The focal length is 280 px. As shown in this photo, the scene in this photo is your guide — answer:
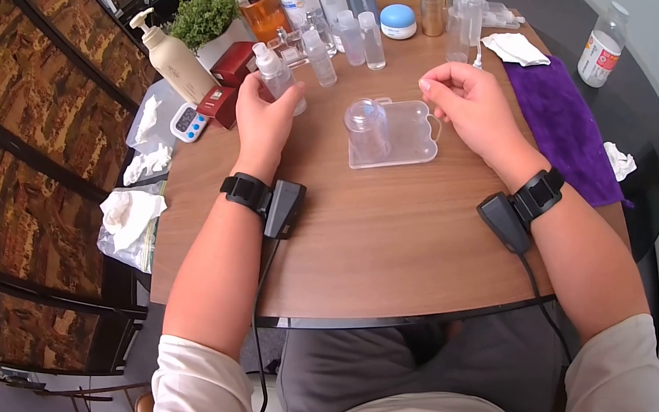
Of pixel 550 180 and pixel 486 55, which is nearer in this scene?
pixel 550 180

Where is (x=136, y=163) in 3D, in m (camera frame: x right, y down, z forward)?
(-0.440, -0.097, 0.518)

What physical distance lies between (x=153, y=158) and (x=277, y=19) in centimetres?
37.5

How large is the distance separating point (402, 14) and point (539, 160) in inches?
13.85

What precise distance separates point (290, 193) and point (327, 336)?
10.53 inches

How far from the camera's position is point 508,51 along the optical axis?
13.15 inches

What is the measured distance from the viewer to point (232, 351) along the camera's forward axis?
0.920 feet

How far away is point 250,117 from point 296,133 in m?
0.10

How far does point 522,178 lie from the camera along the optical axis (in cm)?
22.9

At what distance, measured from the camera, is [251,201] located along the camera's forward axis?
0.32m

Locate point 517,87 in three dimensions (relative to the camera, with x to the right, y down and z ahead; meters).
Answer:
(0.284, -0.183, 0.326)

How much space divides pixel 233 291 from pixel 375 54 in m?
0.40

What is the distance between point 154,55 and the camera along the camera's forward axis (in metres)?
0.34

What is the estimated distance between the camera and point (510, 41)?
34.4cm

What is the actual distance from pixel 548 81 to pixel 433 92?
0.27 meters

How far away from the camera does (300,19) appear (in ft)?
1.36

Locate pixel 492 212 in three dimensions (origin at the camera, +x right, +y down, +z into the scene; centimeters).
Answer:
(16.6, 0.7, 25.0)

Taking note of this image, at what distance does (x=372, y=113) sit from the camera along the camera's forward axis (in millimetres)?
291

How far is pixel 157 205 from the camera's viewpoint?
430mm
